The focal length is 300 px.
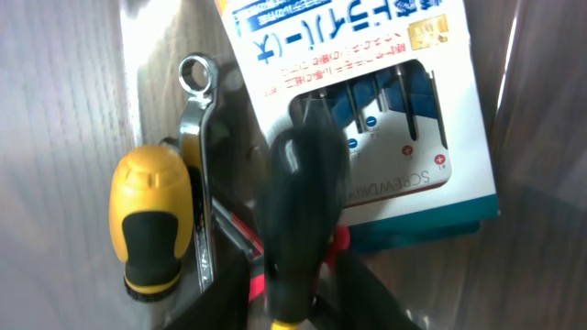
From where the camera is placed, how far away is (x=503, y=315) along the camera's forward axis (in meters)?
0.148

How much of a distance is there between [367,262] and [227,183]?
0.079 meters

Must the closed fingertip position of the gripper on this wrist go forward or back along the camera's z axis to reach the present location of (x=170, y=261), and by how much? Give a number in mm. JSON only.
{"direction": "forward", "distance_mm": 20}

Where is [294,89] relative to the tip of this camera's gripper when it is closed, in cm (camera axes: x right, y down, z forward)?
(0.2, -6.0, 0.6)

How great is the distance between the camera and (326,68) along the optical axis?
0.324 ft

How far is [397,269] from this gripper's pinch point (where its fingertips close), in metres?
0.075

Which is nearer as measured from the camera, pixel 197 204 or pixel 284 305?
pixel 284 305

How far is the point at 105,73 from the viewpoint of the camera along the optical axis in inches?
5.54

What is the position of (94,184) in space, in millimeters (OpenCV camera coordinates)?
(-104, 11, 157)

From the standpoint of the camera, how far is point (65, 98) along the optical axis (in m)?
0.147

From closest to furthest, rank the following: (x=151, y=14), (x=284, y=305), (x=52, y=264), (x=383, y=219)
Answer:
(x=284, y=305)
(x=383, y=219)
(x=151, y=14)
(x=52, y=264)

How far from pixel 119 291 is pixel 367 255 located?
0.473ft

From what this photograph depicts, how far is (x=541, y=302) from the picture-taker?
0.144m

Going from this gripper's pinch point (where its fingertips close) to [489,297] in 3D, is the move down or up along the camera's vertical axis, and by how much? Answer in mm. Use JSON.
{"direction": "down", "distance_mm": 32}

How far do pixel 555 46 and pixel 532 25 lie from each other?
1.2 centimetres

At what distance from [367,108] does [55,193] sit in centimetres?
17.0

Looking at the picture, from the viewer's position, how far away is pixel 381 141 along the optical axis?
0.342 feet

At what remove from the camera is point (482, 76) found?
4.74 inches

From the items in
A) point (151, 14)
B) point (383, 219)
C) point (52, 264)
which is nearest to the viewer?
point (383, 219)

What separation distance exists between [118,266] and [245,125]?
0.113m

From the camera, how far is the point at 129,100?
0.143m

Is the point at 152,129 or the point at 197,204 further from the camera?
the point at 152,129

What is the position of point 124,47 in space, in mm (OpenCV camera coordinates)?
(-77, -54, 136)

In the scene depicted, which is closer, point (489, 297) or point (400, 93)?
point (400, 93)

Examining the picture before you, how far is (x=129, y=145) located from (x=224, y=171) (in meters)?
0.050

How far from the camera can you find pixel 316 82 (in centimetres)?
10.0

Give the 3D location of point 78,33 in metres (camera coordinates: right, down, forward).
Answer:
(-0.099, -0.061, 0.138)
